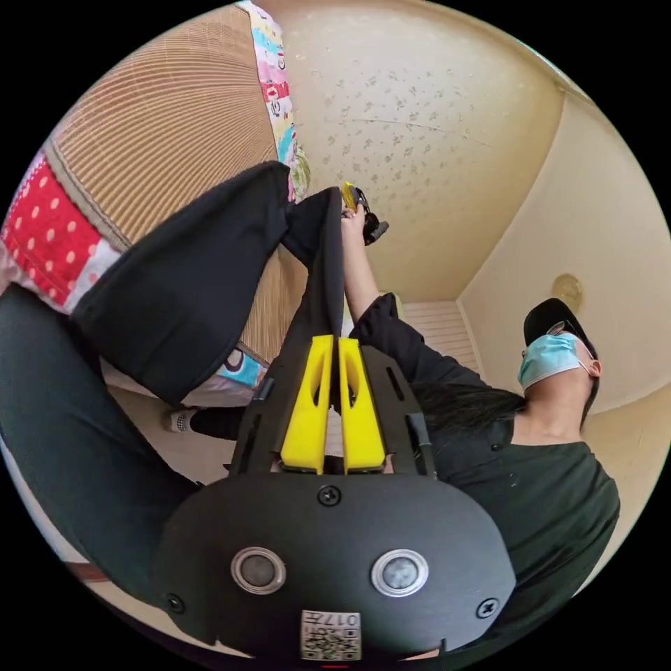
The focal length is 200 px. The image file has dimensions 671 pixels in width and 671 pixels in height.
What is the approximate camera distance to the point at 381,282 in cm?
239.3
